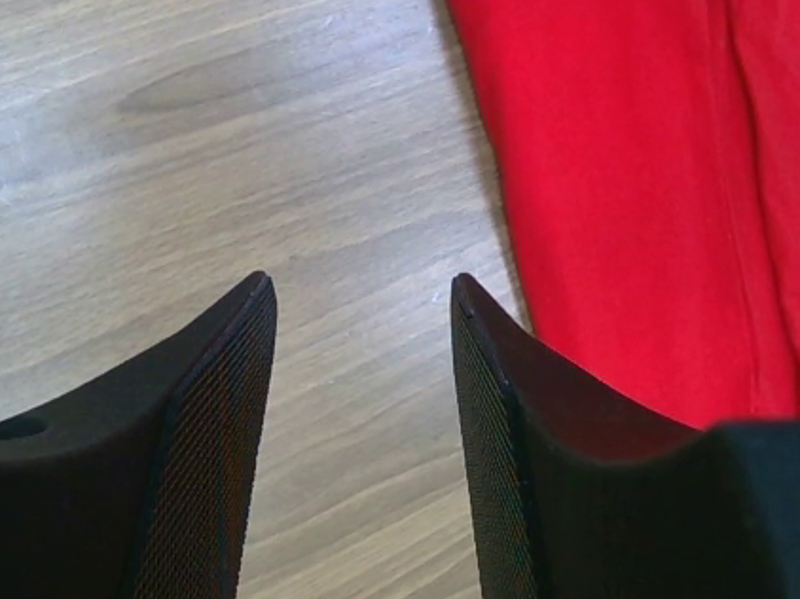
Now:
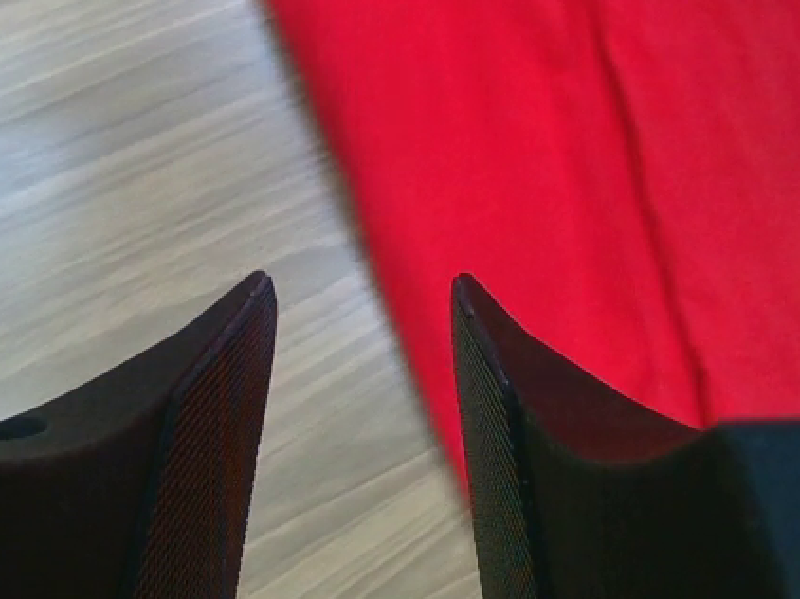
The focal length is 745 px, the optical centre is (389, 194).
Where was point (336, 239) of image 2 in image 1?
[478, 205]
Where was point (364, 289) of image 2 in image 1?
[500, 254]
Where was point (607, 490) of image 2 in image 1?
on the gripper
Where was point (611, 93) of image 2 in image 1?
[739, 93]
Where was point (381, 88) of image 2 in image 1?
[536, 65]
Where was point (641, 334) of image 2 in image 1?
[749, 328]
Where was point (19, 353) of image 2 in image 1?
[190, 280]
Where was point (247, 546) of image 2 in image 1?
[370, 490]
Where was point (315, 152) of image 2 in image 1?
[468, 121]
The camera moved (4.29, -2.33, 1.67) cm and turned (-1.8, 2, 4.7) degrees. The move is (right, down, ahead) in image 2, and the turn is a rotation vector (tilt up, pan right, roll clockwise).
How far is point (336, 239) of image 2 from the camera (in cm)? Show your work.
In image 1: (478, 205)
Lens distortion: small
Without the rotation = (478, 205) rotated by (1.8, -2, -4.7) degrees = (451, 175)
Disparity in x = 451 - 336 = 115 px
Pixels from centre = 451 - 389 = 62 px
Depth = (focal length * move right - pixels from centre * move ahead) / disparity = (745 * 4.29 - 62 * 1.67) / 115 = (3196.05 - 103.54) / 115 = 3092.51 / 115 = 26.9 cm
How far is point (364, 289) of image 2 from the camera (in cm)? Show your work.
In image 1: (500, 254)
Lens distortion: small
Without the rotation = (500, 254) rotated by (1.8, -2, -4.7) degrees = (477, 222)
Disparity in x = 477 - 364 = 113 px
Pixels from centre = 477 - 389 = 88 px
Depth = (focal length * move right - pixels from centre * move ahead) / disparity = (745 * 4.29 - 88 * 1.67) / 113 = (3196.05 - 146.96) / 113 = 3049.09 / 113 = 27.0 cm
